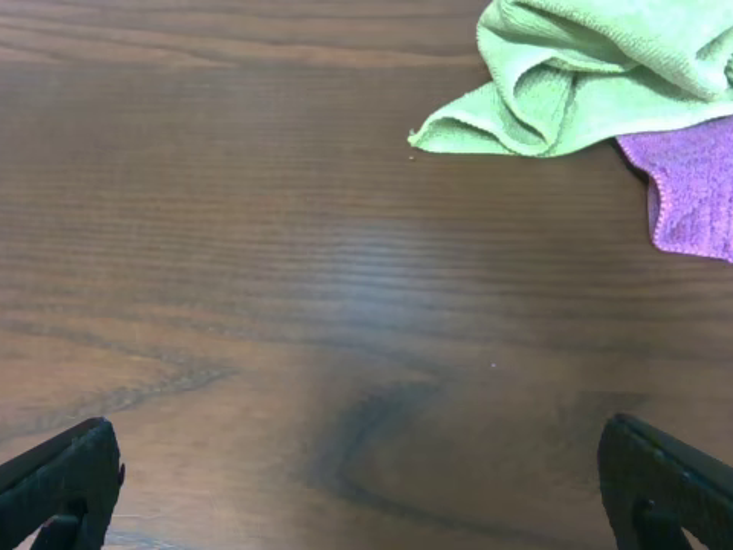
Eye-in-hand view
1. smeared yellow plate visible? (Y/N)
N
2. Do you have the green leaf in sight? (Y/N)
N
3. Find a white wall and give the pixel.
white wall not found
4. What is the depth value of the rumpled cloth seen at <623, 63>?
23.6 cm
